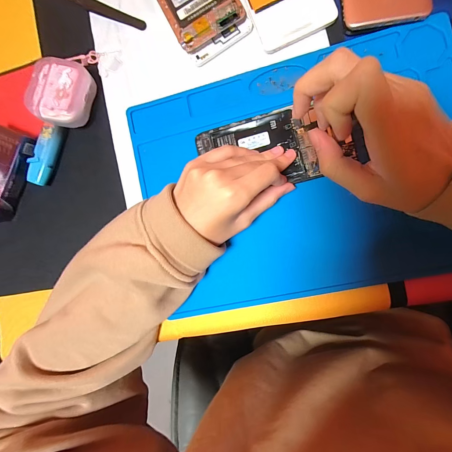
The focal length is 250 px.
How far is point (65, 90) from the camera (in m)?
0.247
